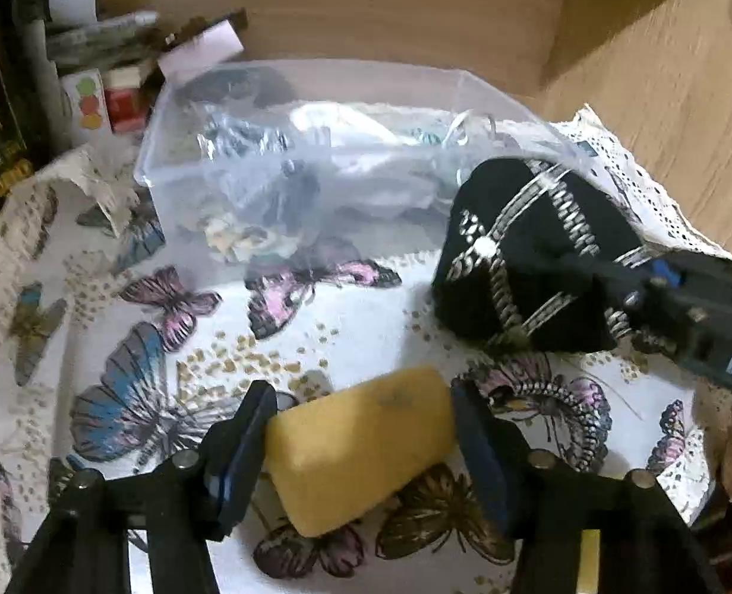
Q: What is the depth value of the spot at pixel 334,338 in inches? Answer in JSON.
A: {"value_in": 6.5}
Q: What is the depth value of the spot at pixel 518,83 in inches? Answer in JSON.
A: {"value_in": 17.0}
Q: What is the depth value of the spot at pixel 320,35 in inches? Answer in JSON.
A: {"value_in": 12.5}
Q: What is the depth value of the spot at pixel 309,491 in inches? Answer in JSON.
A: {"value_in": 3.6}
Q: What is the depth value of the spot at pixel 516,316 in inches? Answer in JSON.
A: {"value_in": 5.9}
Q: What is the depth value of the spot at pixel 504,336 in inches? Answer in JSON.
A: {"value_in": 6.3}
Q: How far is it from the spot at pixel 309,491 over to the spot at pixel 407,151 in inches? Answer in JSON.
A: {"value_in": 5.4}
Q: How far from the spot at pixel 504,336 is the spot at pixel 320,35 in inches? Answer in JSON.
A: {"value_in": 14.0}
